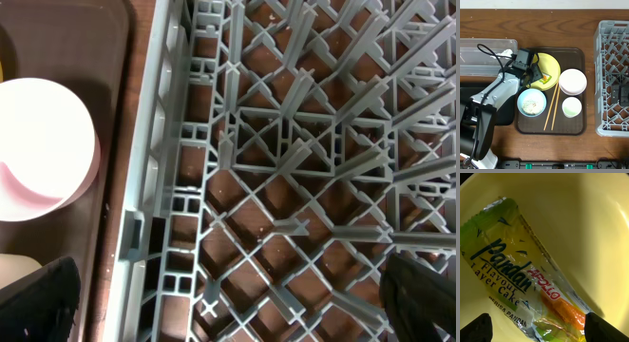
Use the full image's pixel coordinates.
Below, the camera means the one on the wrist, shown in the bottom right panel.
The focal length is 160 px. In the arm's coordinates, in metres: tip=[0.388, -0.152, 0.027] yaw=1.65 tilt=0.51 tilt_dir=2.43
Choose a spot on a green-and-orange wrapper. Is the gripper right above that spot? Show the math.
Green-and-orange wrapper: pixel (525, 281)
Where the gripper would land: (525, 310)
Error right in the picture ≈ 0.000 m
Error up in the picture ≈ 0.020 m
Picture right, in the arm's axes = (cos(yaw), sin(yaw)) = (cos(1.65), sin(1.65)) = (-0.079, 0.997)
Picture up, in the arm's axes = (-sin(yaw), cos(yaw)) = (-0.997, -0.079)
Move = error right · picture right + error up · picture up = 0.000 · (-0.079, 0.997) + 0.020 · (-0.997, -0.079) = (-0.020, -0.002) m
Goal = tip + move = (0.388, -0.152) + (-0.020, -0.002) = (0.368, -0.154) m
Length of the move = √((-0.020)² + (-0.002)²) = 0.02010 m
Lined up (within 0.02 m)? 0.02010 ≥ 0.02, so no
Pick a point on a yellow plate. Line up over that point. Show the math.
Yellow plate: pixel (616, 248)
Where the gripper would land: (525, 310)
Error right in the picture ≈ 0.085 m
Error up in the picture ≈ 0.042 m
Picture right, in the arm's axes = (cos(yaw), sin(yaw)) = (cos(1.65), sin(1.65)) = (-0.079, 0.997)
Picture up, in the arm's axes = (-sin(yaw), cos(yaw)) = (-0.997, -0.079)
Move = error right · picture right + error up · picture up = 0.085 · (-0.079, 0.997) + 0.042 · (-0.997, -0.079) = (-0.049, 0.081) m
Goal = tip + move = (0.388, -0.152) + (-0.049, 0.081) = (0.339, -0.071) m
Length of the move = √((-0.049)² + 0.081²) = 0.095 m
Already lined up (within 0.02 m)? 0.095 ≥ 0.02, so no
